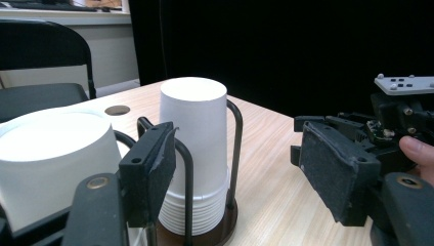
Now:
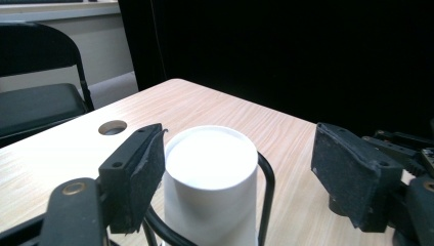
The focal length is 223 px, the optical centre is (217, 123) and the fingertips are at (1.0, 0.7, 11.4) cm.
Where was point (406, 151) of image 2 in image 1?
[357, 124]
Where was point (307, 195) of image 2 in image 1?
[281, 168]
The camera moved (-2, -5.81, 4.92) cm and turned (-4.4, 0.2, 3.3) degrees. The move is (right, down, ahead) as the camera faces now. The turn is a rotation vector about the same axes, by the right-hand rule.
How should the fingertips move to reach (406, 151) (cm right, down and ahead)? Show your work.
Match in image 1: (357, 124)
Lens distortion: small
Without the rotation = (357, 124) rotated by (4.4, -0.2, -3.3) degrees = (356, 99)
Parallax in y = 99 - 151 = -52 px
Pixels from centre = 99 - 123 = -24 px
Depth = (focal length * move down - pixels from centre * move ahead) / parallax = (223 * (-5.81) - (-24) * 4.92) / (-52) = (-1295.63 - (-118.08)) / (-52) = -1177.55 / (-52) = 22.6 cm
Right of the camera ~ 19.4 cm
Down from the camera ~ 2.9 cm
From the fingertips = (right, down, depth) - fingertips = (19.4, 2.9, 22.6) - (1.0, 0.7, 11.4) = (18.4, 2.2, 11.2) cm
Between the fingers? no
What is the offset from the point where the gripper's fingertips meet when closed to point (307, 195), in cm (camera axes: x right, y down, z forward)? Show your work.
Match in image 1: (281, 168)
Lens distortion: small
Without the rotation = (281, 168) rotated by (4.4, -0.2, -3.3) degrees = (281, 147)
Parallax in y = 147 - 195 = -48 px
Pixels from centre = 147 - 123 = 24 px
Depth = (focal length * move down - pixels from centre * move ahead) / parallax = (223 * (-5.81) - 24 * 4.92) / (-48) = (-1295.63 - 118.08) / (-48) = -1413.71 / (-48) = 29.5 cm
Right of the camera ~ 12.1 cm
Down from the camera ~ 9.6 cm
From the fingertips = (right, down, depth) - fingertips = (12.1, 9.6, 29.5) - (1.0, 0.7, 11.4) = (11.1, 8.9, 18.1) cm
Between the fingers? no
